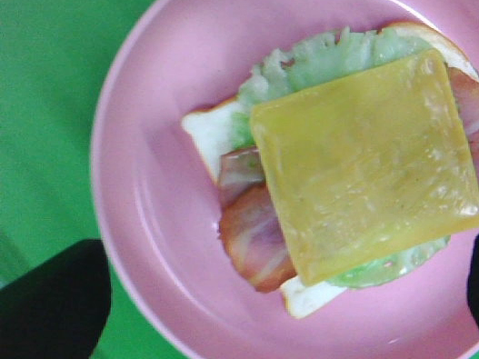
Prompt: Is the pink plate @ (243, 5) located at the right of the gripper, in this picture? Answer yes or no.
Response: No.

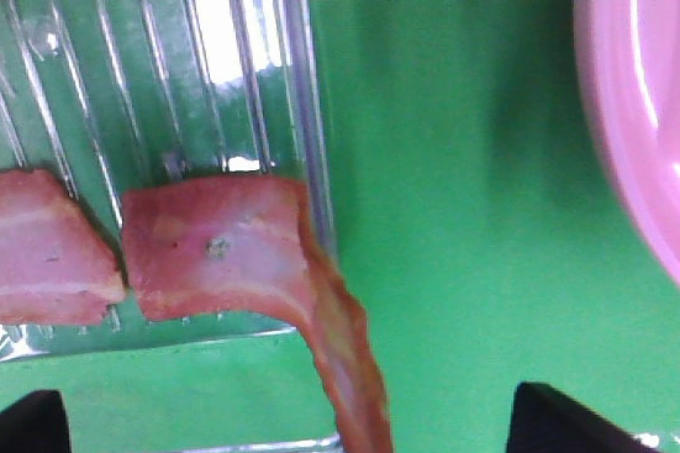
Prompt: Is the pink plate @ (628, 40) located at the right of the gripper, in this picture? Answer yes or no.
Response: Yes.

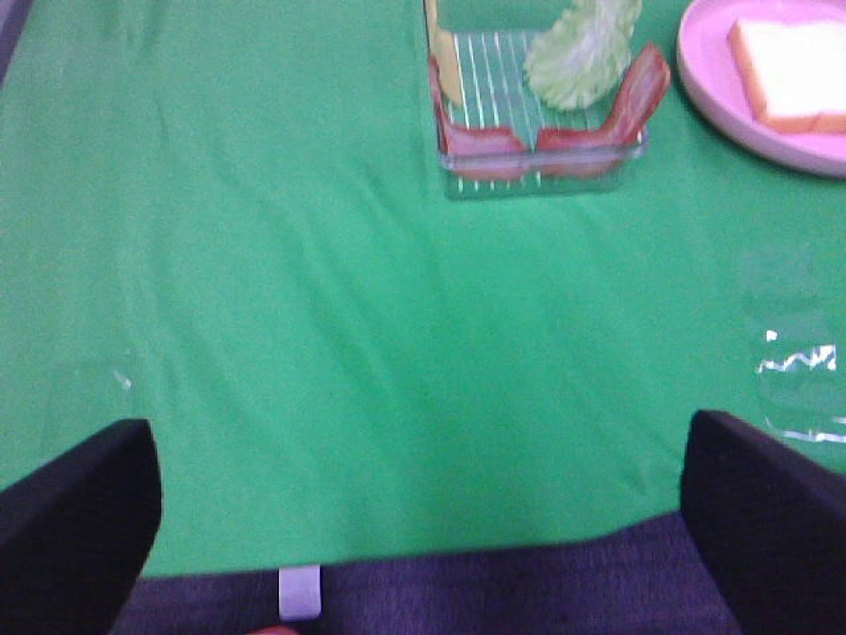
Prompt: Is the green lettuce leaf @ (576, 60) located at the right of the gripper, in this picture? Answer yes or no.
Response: Yes.

